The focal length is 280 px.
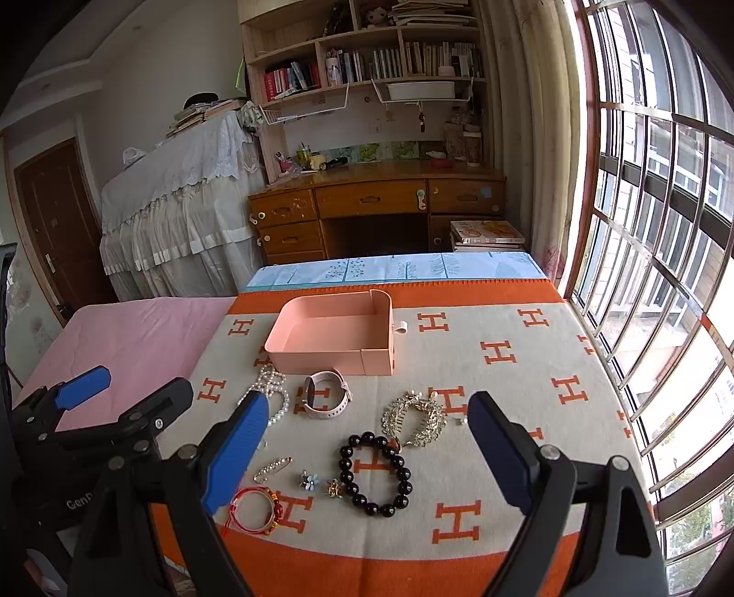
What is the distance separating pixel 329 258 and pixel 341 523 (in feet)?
4.17

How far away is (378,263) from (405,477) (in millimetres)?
456

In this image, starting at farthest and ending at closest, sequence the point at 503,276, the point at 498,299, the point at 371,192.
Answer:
the point at 371,192 → the point at 503,276 → the point at 498,299

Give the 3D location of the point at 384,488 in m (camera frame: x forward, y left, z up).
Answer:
(0.251, -0.017, -0.178)

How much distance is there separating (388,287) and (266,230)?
3.315ft

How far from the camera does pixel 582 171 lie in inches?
20.00

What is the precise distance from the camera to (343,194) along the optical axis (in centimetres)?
113.8

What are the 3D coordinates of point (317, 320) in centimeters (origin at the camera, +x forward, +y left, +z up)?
(47.5, 8.7, -0.7)

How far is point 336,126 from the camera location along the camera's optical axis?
1.37 m

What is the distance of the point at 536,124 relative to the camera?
0.57 meters

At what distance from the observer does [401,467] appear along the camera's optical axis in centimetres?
25.9

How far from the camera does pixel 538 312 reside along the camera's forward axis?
417 millimetres

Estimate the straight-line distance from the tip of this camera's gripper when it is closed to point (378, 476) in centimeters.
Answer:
18.8

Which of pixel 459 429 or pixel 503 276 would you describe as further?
pixel 503 276

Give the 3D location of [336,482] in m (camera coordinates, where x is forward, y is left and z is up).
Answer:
(0.249, 0.032, -0.169)

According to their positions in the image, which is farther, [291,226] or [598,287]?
[291,226]

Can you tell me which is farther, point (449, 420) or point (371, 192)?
point (371, 192)

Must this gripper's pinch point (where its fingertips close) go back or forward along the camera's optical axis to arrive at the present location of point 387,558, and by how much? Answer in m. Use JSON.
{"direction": "forward", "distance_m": 0.061}

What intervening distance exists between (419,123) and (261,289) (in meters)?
1.35

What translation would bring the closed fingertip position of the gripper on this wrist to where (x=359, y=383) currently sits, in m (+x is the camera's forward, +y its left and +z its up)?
(0.236, 0.013, -0.052)

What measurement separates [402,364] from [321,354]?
0.364 feet

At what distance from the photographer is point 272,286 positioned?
0.59 m

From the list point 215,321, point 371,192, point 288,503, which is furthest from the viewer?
point 371,192

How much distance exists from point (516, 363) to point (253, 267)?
1430 mm

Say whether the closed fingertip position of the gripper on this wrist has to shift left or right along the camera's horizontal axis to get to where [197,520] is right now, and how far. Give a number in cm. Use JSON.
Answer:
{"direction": "left", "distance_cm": 4.3}

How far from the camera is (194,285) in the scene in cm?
142.5

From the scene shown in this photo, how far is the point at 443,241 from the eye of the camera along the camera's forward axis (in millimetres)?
1198
